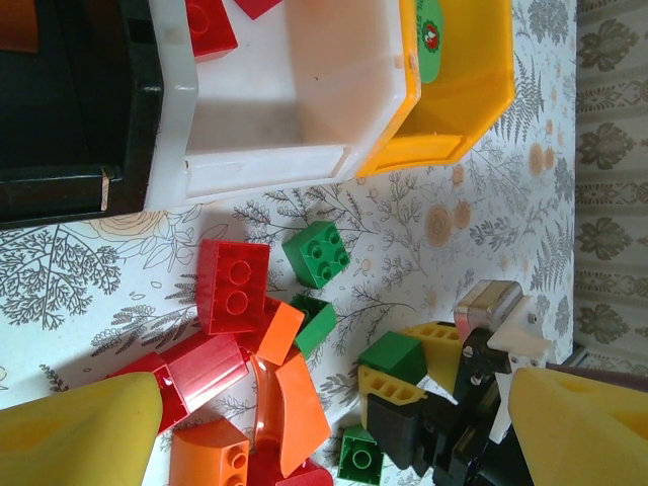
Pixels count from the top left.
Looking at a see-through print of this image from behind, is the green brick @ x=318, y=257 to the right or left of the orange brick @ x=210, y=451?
Left.
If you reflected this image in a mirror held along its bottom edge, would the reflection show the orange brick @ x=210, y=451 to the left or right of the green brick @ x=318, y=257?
Left.
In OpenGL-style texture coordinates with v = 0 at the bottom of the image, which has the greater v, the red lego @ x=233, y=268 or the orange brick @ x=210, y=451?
The red lego.
